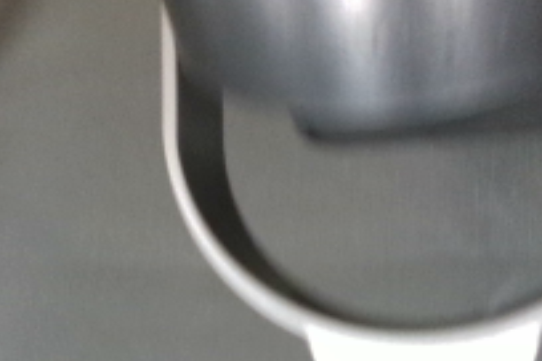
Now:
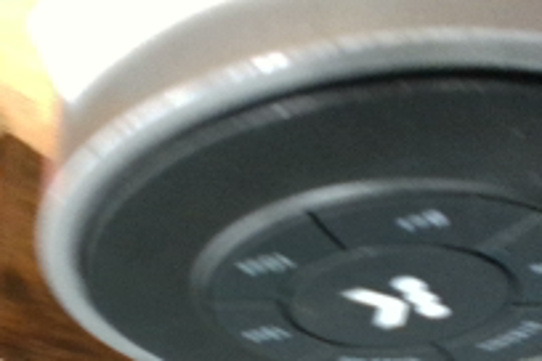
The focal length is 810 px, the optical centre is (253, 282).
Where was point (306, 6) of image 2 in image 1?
out of view
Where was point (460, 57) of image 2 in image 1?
out of view
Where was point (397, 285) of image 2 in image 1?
out of view
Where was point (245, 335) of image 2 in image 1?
out of view
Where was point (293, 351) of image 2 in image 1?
out of view
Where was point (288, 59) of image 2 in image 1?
out of view
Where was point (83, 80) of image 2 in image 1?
out of view
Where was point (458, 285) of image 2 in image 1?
out of view
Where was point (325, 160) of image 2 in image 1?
out of view
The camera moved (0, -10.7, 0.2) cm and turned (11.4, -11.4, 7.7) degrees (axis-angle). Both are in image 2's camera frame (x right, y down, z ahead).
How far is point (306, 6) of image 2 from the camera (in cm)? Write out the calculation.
Same point in image 1: out of view, so can't triangulate
Estimated depth ≈ 9.3 cm
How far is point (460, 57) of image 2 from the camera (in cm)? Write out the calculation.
Same point in image 1: out of view, so can't triangulate
Estimated depth ≈ 9.1 cm
